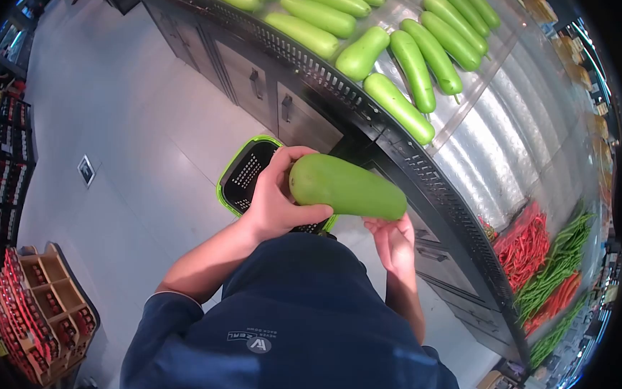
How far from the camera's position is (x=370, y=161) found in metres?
0.676

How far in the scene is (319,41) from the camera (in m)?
0.440

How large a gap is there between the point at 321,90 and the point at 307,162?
0.426 m

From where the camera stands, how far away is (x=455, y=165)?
0.531 meters

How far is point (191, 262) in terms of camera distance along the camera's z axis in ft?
0.931

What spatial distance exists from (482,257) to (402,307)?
0.479 meters

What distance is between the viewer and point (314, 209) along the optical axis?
9.67 inches

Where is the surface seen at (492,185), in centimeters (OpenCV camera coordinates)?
(57.8, -2.7, 51.6)

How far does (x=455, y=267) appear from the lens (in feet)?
2.628

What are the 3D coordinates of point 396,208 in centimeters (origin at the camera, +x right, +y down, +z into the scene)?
(13.3, 2.1, 32.3)

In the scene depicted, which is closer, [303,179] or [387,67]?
[303,179]

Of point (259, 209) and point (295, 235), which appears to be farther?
point (295, 235)

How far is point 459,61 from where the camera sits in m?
0.418

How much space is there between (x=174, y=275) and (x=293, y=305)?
0.201 m

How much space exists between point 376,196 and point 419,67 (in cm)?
38.3

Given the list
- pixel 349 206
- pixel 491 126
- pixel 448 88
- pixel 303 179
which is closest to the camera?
pixel 303 179

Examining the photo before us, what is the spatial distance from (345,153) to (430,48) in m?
0.506

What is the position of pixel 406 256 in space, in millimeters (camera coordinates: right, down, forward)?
(168, 107, 347)

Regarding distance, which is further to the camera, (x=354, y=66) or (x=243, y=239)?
(x=354, y=66)

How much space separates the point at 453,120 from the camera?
18.86 inches

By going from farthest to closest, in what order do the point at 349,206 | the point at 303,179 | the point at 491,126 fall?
the point at 491,126, the point at 349,206, the point at 303,179

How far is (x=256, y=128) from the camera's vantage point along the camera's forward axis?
4.894 ft

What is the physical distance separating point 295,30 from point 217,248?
53.0 cm
